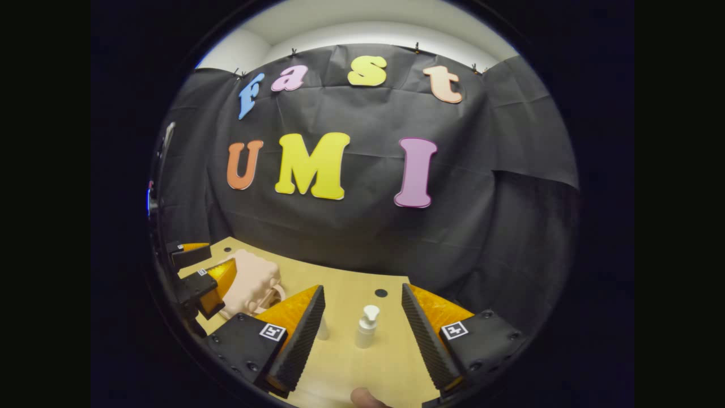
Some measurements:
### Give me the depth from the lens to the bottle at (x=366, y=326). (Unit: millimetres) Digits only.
366

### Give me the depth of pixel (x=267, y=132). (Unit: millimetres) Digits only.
785

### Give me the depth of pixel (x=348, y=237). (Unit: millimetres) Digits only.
824

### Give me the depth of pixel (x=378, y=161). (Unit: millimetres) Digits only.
723

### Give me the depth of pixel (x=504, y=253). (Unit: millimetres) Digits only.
671

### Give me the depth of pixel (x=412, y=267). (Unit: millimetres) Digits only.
836

